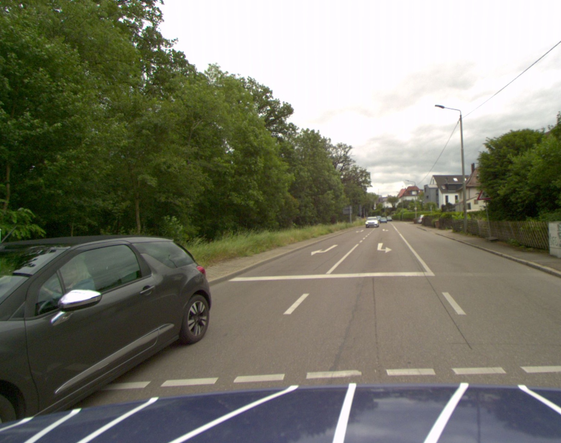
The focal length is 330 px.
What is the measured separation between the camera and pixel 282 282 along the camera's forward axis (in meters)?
9.22

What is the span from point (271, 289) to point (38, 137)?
7666mm

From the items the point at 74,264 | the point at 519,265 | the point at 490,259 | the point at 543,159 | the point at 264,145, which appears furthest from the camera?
the point at 264,145

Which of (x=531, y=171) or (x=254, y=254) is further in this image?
(x=254, y=254)

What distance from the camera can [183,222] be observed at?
19176 mm

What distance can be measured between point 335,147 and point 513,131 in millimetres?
65945

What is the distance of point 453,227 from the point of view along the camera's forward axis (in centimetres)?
2481

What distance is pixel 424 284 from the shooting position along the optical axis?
288 inches

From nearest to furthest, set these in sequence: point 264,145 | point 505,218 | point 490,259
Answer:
point 490,259 → point 505,218 → point 264,145

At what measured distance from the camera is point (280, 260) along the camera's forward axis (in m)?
13.9

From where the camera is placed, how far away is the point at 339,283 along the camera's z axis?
8262 millimetres

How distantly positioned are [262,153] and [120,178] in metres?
10.5

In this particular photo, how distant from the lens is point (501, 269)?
338 inches

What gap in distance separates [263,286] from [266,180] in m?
22.5

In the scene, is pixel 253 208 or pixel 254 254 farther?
pixel 253 208

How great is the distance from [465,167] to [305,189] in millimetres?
27106

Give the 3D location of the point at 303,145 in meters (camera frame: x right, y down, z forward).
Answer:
(3.36, -9.97, 43.48)

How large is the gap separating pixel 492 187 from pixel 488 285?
9.31 m

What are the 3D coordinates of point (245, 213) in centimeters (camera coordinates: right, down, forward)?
(-301, -79, 3487)

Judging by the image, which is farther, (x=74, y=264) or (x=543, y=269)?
(x=543, y=269)

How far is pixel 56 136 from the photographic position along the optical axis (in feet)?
38.8

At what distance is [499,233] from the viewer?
1572 centimetres

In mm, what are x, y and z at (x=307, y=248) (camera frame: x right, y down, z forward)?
(1661, 1460, 18322)
